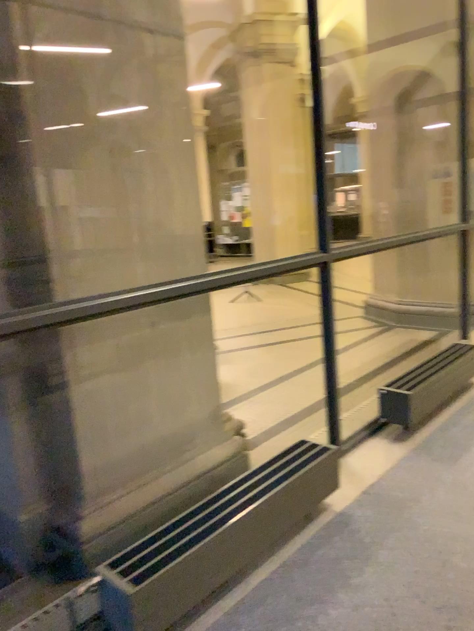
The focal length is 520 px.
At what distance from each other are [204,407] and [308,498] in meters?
0.71

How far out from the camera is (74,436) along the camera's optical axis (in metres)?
2.22

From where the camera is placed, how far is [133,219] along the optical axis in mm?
2361

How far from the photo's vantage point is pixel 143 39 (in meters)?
2.34

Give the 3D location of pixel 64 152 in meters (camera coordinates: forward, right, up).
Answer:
(2.09, -0.68, 0.62)

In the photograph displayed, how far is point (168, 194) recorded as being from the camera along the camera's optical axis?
8.23 feet

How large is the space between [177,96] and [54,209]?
87 centimetres

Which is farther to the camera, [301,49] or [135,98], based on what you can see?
[301,49]

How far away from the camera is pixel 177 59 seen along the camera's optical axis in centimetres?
248

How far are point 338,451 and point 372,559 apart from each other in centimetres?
93

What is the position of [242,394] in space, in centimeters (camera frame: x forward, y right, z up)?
(401, 5, -66)

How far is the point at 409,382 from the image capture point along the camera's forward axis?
331cm

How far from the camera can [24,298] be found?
2.07 meters

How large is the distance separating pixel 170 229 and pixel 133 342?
0.58 m

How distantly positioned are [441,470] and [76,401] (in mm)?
1834

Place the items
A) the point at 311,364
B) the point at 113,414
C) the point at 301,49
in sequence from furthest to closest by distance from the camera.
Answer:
the point at 311,364 > the point at 301,49 > the point at 113,414

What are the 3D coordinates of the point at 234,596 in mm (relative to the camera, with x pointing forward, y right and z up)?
(1932, -5, -1064)

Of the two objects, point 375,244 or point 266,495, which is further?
point 375,244

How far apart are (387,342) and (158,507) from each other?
3.14m

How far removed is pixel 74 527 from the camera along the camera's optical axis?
2.17 meters

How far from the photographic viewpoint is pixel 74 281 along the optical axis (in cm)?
216

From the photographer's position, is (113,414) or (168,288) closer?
(168,288)

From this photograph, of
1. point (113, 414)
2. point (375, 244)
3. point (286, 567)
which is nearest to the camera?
point (286, 567)
